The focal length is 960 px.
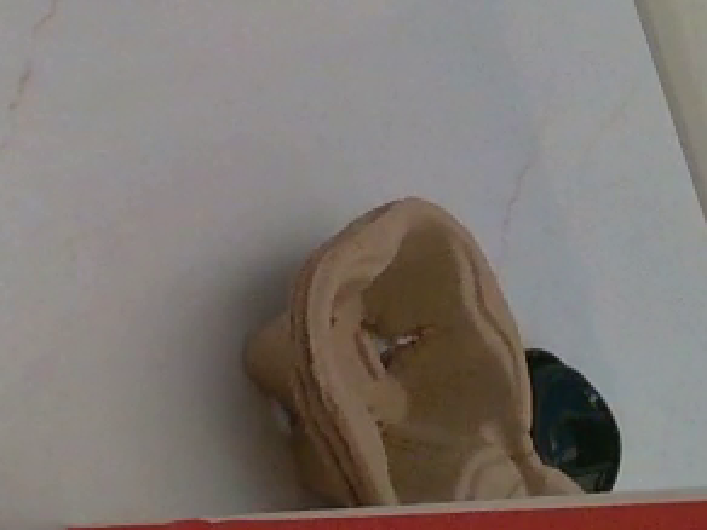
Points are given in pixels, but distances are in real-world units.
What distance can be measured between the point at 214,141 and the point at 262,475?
11.7 centimetres

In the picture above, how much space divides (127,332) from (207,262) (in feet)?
0.14

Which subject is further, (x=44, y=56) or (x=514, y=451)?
(x=514, y=451)

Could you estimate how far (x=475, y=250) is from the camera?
1.141 feet

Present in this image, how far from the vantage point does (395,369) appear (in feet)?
1.19

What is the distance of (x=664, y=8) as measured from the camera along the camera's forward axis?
712 millimetres

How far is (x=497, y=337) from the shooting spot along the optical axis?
0.35 m

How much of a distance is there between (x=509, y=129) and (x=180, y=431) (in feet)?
0.90

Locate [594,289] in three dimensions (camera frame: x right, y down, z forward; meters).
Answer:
(0.131, 0.013, 0.538)

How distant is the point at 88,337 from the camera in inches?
10.91

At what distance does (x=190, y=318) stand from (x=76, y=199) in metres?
0.06

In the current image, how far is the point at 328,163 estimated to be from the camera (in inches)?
14.97

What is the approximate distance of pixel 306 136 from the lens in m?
0.37

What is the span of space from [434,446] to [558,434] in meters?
0.11

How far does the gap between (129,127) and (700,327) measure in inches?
18.06

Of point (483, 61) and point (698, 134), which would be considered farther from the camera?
point (698, 134)

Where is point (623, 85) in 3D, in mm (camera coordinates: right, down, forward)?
(172, -115, 630)

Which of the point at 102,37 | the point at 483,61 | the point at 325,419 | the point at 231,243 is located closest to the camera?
the point at 325,419

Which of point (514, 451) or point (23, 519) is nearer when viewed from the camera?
point (23, 519)

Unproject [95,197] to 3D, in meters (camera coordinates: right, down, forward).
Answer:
(-0.080, -0.021, 0.289)

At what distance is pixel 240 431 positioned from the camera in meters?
0.32

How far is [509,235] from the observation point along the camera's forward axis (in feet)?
1.57

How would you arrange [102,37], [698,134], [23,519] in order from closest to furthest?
[23,519] → [102,37] → [698,134]
